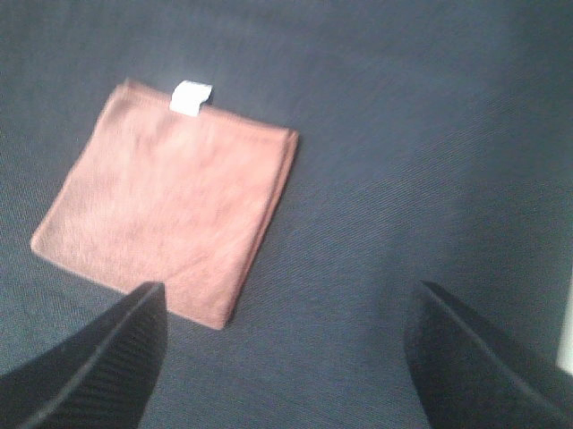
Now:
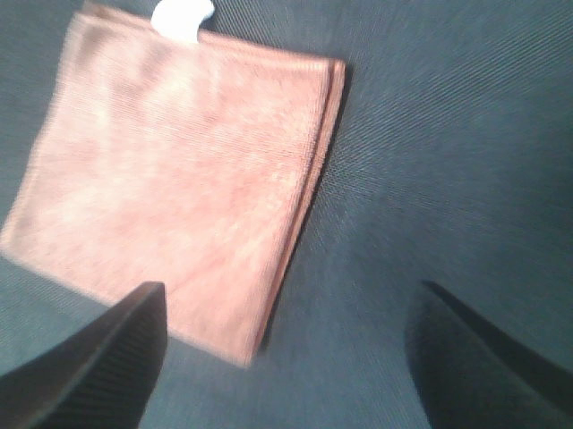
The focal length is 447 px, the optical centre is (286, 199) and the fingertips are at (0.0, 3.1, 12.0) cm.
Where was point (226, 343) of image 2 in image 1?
[206, 311]
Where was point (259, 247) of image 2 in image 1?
[233, 247]
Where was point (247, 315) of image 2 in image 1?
[223, 293]
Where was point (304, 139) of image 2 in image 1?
[268, 180]
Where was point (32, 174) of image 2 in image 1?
[63, 194]
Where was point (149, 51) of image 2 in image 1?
[163, 116]
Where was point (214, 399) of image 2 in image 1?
[192, 357]
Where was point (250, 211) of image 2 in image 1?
[229, 224]
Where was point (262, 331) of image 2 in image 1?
[233, 303]
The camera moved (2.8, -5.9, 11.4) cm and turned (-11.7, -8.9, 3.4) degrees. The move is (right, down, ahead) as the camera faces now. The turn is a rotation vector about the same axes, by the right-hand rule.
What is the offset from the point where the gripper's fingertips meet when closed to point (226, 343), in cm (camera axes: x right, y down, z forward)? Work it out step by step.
Match in image 1: (206, 311)
Lens distortion: small
Corrected for the turn = (206, 311) rotated by (11.7, 8.9, -3.4) degrees = (282, 219)
Parallax in y = 219 - 343 = -124 px
Pixels from centre = 219 - 199 = 20 px
Depth = (focal length * move down - pixels from centre * move ahead) / parallax = (447 * (-5.9) - 20 * 11.4) / (-124) = (-2637.3 - 228) / (-124) = -2865.3 / (-124) = 23.1 cm
Right of the camera = (x - centre x) * depth / focal length = (226 - 286) * 23.1 / 447 = -3.1 cm
Down from the camera = (y - centre y) * depth / focal length = (343 - 199) * 23.1 / 447 = 7.4 cm
From the fingertips = (right, down, depth) - fingertips = (-3.1, 7.4, 23.1) - (0.0, 3.1, 12.0) = (-3.1, 4.3, 11.1) cm
Would closing now pinch that exact spot? no
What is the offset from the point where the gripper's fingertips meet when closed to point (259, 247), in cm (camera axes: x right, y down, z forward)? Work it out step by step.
Match in image 1: (233, 247)
Lens distortion: small
Corrected for the turn = (233, 247) rotated by (11.7, 8.9, -3.4) degrees = (303, 156)
Parallax in y = 156 - 247 = -91 px
Pixels from centre = 156 - 199 = -43 px
Depth = (focal length * move down - pixels from centre * move ahead) / parallax = (447 * (-5.9) - (-43) * 11.4) / (-91) = (-2637.3 - (-490.2)) / (-91) = -2147.1 / (-91) = 23.6 cm
Right of the camera = (x - centre x) * depth / focal length = (259 - 286) * 23.6 / 447 = -1.4 cm
Down from the camera = (y - centre y) * depth / focal length = (247 - 199) * 23.6 / 447 = 2.5 cm
From the fingertips = (right, down, depth) - fingertips = (-1.4, 2.5, 23.6) - (0.0, 3.1, 12.0) = (-1.4, -0.6, 11.6) cm
Would closing now pinch that exact spot? no
